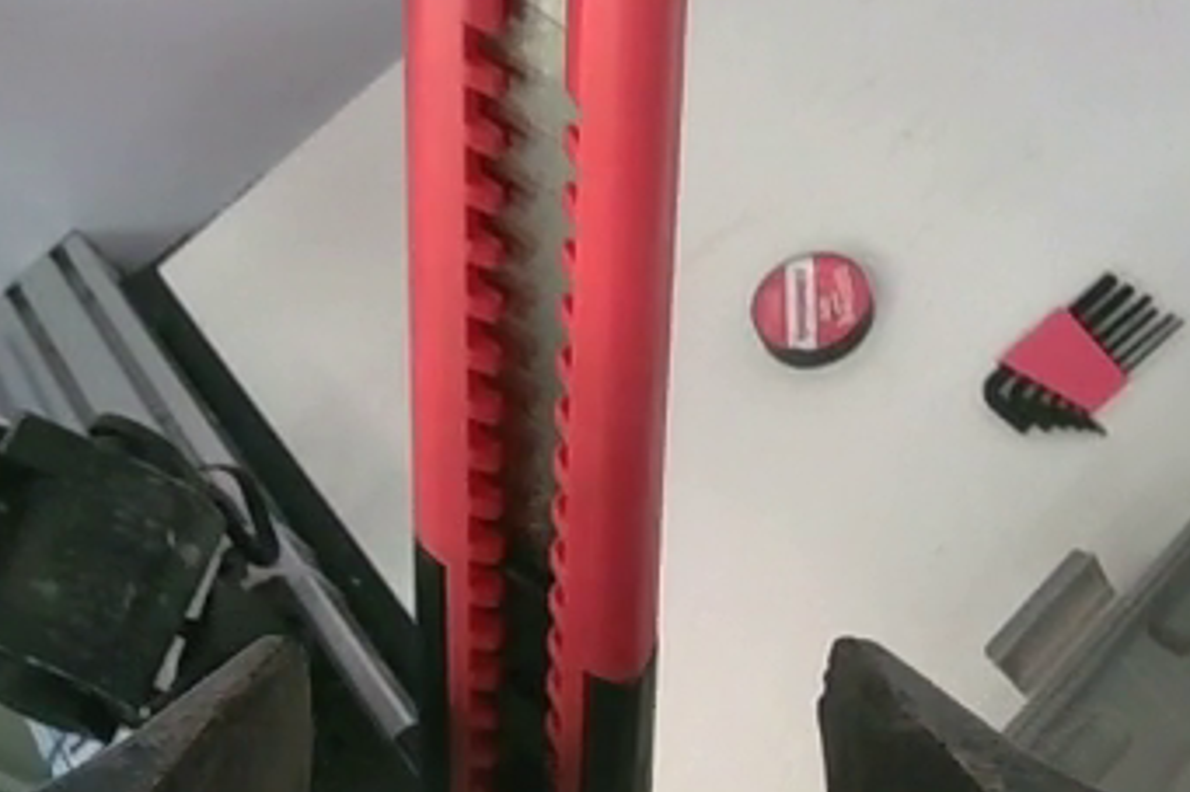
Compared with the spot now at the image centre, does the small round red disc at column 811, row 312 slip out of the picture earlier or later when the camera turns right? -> later
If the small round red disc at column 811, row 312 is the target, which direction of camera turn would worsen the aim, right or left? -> left
